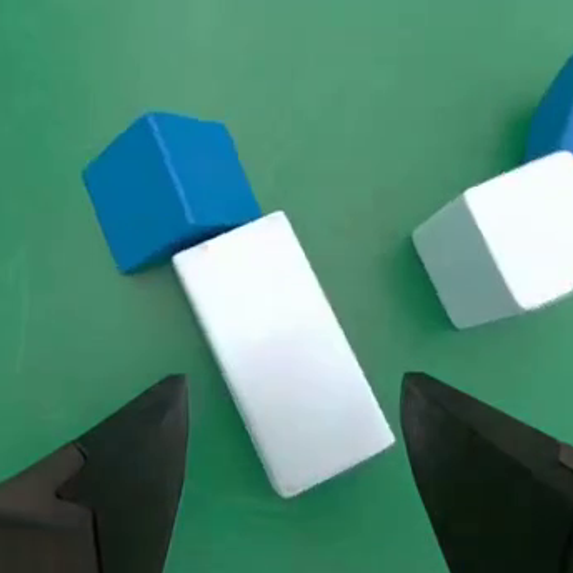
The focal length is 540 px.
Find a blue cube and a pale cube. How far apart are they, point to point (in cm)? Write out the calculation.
Blue cube: pixel (169, 189), depth ≈ 11.9 cm
Pale cube: pixel (523, 237), depth ≈ 11.2 cm
Difference across the image ≈ 7.6 cm
Depth difference = 11.9 - 11.2 = 0.7 cm
Total distance = sqrt(difference across the image^2 + depth difference^2) = sqrt(7.6^2 + 0.7^2) = 7.6 cm
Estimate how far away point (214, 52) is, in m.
0.15
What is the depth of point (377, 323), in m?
0.14
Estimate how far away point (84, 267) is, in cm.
13.3
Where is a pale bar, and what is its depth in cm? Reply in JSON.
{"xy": [285, 370], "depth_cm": 11.8}
